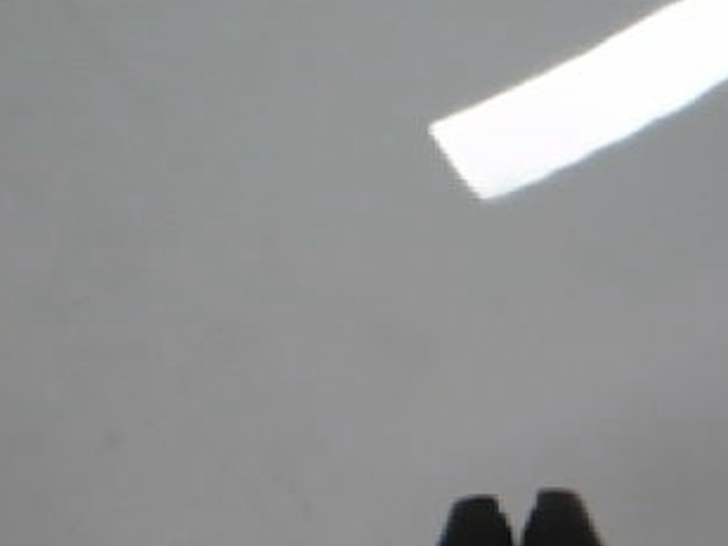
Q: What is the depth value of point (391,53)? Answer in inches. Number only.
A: 10.0
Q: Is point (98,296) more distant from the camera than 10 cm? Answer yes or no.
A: yes
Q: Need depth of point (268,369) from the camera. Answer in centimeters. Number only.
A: 24.5
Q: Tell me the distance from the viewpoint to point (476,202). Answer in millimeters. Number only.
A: 236
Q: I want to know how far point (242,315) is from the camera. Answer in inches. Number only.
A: 9.9
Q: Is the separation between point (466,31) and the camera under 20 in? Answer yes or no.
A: yes
